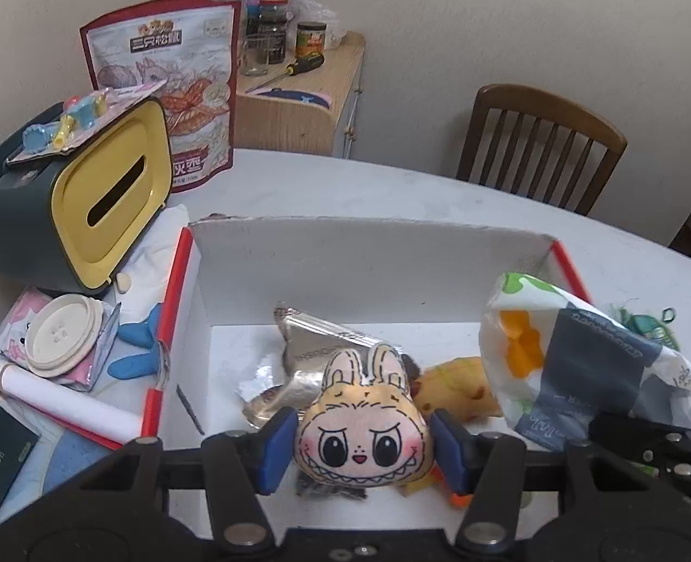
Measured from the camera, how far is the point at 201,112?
0.408 m

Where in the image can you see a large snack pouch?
[168,87]

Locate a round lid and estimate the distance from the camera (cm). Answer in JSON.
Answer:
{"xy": [62, 338], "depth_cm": 27.4}

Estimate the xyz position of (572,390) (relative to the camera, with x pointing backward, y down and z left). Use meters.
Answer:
(-0.146, 0.044, -0.095)

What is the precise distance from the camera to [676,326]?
1.286 ft

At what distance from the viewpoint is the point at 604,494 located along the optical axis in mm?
58

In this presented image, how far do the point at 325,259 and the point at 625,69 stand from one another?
1.129 metres

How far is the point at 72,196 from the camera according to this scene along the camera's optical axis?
26.2 cm

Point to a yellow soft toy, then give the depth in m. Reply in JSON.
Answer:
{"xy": [457, 392], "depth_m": 0.259}

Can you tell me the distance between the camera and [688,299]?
43.3cm

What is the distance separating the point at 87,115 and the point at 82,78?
92.0cm

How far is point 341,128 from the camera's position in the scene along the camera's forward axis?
0.630 metres

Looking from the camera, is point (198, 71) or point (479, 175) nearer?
point (198, 71)

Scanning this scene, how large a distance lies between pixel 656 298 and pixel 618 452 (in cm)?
42.6

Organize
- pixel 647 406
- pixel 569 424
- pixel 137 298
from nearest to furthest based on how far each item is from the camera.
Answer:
pixel 647 406 → pixel 569 424 → pixel 137 298

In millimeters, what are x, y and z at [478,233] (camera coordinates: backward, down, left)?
(-281, -35, -95)

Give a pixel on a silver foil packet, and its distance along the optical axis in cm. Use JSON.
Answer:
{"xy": [316, 354], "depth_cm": 24.9}

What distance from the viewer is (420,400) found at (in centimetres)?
26.1

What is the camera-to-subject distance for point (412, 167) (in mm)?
1194

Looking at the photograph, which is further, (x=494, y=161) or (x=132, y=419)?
(x=494, y=161)

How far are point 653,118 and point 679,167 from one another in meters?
0.225
